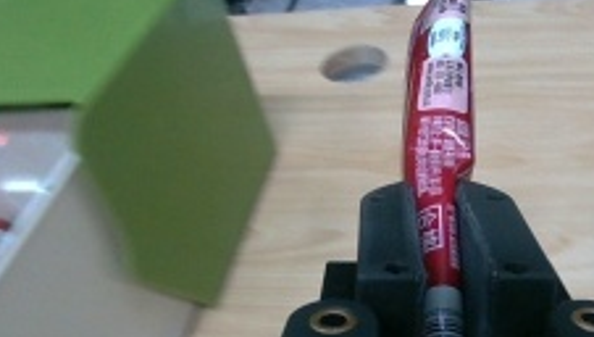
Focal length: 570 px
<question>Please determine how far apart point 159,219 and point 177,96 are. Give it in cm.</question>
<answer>A straight line from point 159,219 to point 177,96 would be 5.7 cm long.</answer>
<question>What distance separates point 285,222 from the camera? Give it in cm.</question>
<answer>The depth of point 285,222 is 32.6 cm.</answer>
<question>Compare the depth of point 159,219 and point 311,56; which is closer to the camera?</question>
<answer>Between point 159,219 and point 311,56, the one more in the foreground is point 159,219.</answer>
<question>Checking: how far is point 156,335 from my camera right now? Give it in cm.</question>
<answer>The photo places point 156,335 at a depth of 25.7 cm.</answer>
